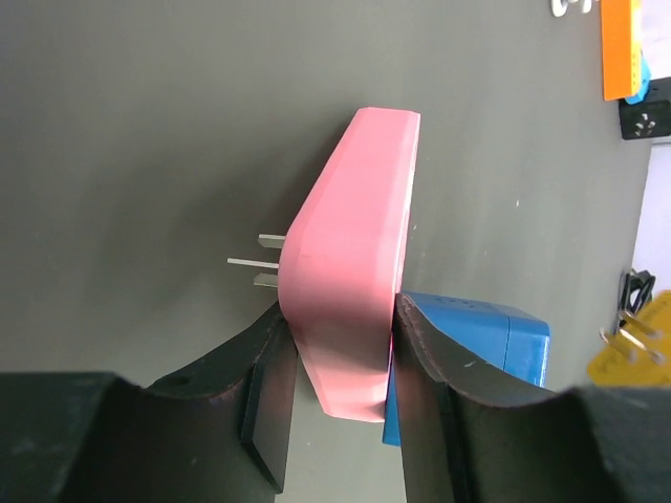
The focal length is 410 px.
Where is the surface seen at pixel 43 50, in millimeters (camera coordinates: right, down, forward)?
(-87, -59, 119)

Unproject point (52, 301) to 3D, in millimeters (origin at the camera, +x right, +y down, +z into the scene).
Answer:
(-90, 15, 126)

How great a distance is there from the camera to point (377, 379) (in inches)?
5.44

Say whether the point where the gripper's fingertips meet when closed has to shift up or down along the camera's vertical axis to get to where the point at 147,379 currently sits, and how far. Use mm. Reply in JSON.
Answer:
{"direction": "down", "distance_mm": 27}

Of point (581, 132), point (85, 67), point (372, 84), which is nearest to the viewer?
point (85, 67)

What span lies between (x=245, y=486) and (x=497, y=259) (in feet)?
0.997

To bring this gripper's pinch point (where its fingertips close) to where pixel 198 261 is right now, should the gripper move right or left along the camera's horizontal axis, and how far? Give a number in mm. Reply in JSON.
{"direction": "left", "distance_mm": 56}

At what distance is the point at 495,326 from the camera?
0.529 feet

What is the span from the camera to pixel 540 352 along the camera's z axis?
0.162 meters

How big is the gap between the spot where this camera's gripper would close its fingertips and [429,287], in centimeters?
13.6

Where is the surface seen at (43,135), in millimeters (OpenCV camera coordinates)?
(-88, -35, 120)

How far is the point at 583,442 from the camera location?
0.032 metres

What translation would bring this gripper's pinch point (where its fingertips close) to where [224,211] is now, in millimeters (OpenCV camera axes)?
(-47, -36, 15)

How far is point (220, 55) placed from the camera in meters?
0.156

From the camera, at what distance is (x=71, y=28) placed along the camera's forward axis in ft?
0.403

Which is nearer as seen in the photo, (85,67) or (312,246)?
(312,246)

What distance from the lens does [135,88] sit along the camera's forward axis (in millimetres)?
137

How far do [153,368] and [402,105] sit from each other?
185 mm

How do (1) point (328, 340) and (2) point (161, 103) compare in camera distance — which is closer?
(1) point (328, 340)

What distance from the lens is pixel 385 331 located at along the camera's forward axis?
10.9 cm

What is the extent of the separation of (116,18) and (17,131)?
48 millimetres

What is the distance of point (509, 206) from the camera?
34.6 centimetres

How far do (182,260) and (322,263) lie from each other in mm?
75

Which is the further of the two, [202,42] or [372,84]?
[372,84]

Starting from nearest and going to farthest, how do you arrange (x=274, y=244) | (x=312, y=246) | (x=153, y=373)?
(x=312, y=246) → (x=153, y=373) → (x=274, y=244)

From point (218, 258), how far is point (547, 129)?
0.356 meters
